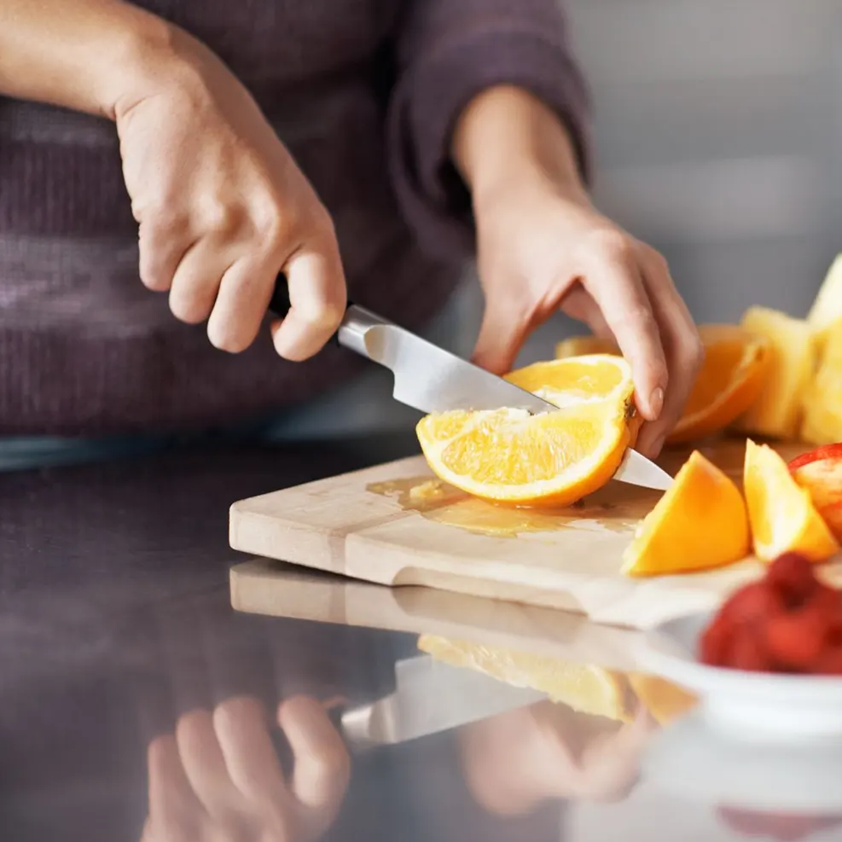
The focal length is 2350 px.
> Depth check: which is nearer the camera, the knife at column 447, row 379 or the white bowl at column 819, row 691? Reply in plain English.
The white bowl sits closer.
> Depth check: which is nearer the camera, point column 110, row 415 or the bowl of raspberries at column 822, row 656? Reply in plain English.
The bowl of raspberries at column 822, row 656 sits closer.
> Depth check: which is nearer the camera, point column 518, row 564 or point column 304, row 129? Reply in plain English.
Point column 518, row 564 sits closer.
